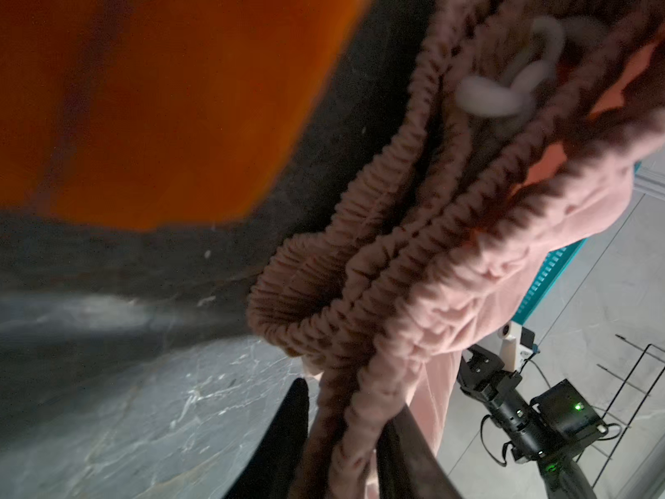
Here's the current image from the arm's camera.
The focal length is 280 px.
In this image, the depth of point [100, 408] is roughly 0.07 m.
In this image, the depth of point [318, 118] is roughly 0.07 m.
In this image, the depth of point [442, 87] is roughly 0.08 m.
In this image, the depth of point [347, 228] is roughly 0.08 m.
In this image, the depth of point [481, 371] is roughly 0.44 m.
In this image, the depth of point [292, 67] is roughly 0.06 m.
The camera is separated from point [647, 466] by 0.59 m.
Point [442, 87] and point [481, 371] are 0.48 m apart.
